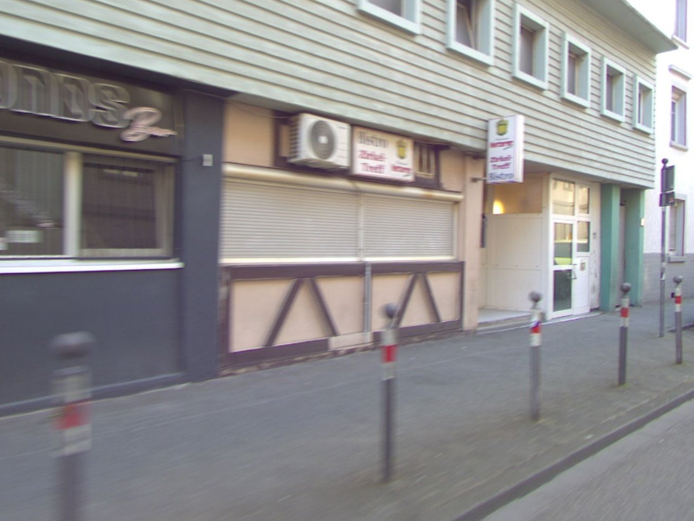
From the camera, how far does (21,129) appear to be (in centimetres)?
416

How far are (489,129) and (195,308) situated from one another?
18.5ft

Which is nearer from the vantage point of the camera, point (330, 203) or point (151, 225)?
point (151, 225)

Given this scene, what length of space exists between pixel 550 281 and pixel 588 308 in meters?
2.06

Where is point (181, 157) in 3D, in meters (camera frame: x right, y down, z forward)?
(-1.66, -1.00, 5.23)

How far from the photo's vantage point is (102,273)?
187 inches

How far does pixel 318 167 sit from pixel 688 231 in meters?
14.6

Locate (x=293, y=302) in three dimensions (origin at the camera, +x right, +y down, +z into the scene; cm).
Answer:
(-64, 48, 632)

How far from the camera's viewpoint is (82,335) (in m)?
4.62

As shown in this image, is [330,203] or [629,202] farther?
[629,202]

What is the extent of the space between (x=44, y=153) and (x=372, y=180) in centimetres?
416

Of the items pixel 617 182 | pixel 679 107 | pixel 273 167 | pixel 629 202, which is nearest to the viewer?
pixel 273 167

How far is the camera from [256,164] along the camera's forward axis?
594 cm

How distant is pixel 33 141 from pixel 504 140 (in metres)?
6.63

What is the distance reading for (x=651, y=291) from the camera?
1488cm

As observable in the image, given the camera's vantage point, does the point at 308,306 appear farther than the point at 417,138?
No

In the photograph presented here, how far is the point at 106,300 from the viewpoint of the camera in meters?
4.77

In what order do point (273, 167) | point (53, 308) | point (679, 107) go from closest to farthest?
point (53, 308)
point (273, 167)
point (679, 107)

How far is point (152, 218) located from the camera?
5108 mm

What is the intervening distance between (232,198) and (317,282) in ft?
5.04

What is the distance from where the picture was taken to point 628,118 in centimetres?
1280

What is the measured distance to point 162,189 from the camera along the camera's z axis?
5.36m

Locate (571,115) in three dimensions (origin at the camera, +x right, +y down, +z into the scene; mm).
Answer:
(4392, -2743, 10778)
